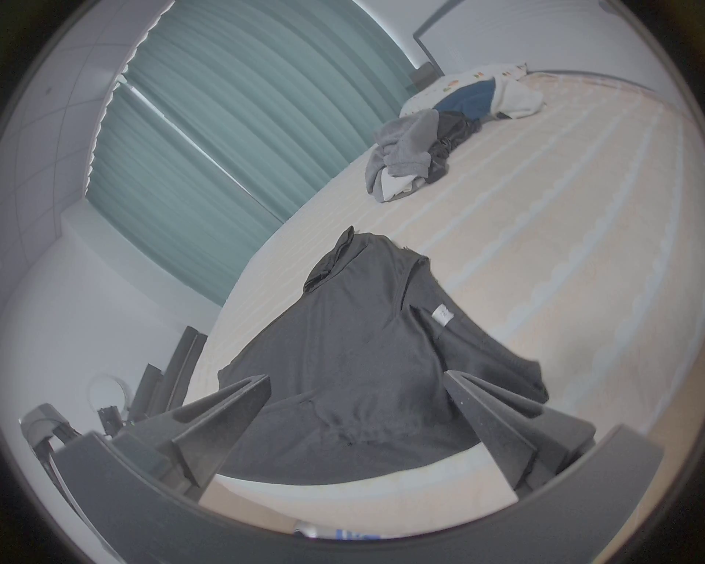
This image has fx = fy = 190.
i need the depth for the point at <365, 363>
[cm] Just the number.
20.0
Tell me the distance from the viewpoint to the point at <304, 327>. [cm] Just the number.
32.4
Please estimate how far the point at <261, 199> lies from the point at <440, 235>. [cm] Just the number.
168.4
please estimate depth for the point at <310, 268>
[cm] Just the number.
47.8
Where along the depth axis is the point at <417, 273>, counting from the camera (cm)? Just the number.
23.4
